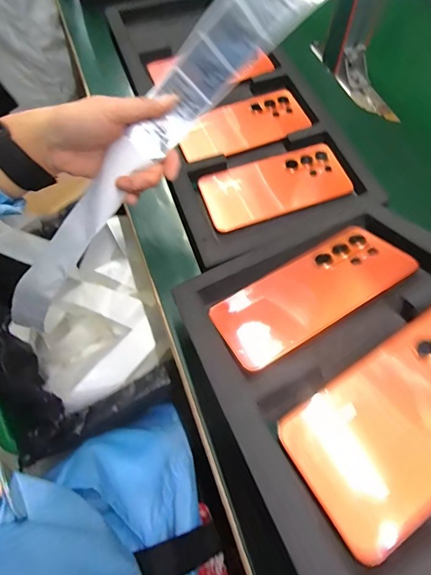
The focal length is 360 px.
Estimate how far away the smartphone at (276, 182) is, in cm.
42.3
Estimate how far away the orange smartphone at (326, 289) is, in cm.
30.4
